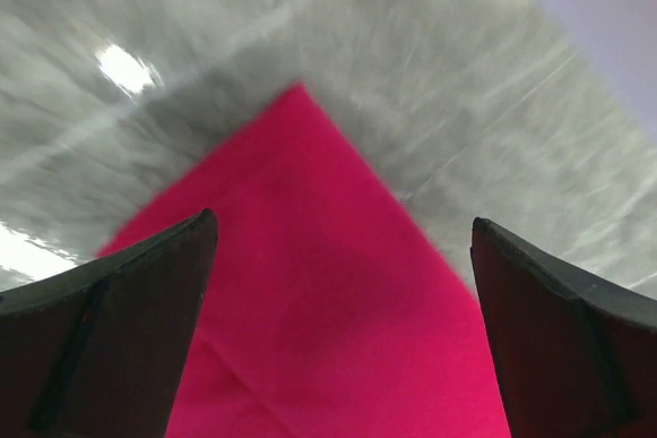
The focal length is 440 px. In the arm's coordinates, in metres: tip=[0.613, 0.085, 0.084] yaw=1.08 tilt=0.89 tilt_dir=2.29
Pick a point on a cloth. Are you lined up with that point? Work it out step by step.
Cloth: at (340, 333)
Spot straight below the gripper: (304, 205)
Error right in the picture ~ 0.019 m
Error up in the picture ~ -0.061 m
Picture right, in the arm's axes = (cos(yaw), sin(yaw)) = (cos(1.08), sin(1.08)) = (0.471, 0.882)
Picture up, in the arm's axes = (-sin(yaw), cos(yaw)) = (-0.882, 0.471)
Move = error right * picture right + error up * picture up = 0.019 * (0.471, 0.882) + (-0.061) * (-0.882, 0.471) = (0.063, -0.012) m
Target = tip + move = (0.613, 0.085) + (0.063, -0.012) = (0.676, 0.073) m
Distance to move = sqrt(0.063**2 + (-0.012)**2) = 0.064 m
Lined up (within 0.02 m)? 0.064 >= 0.02, so no
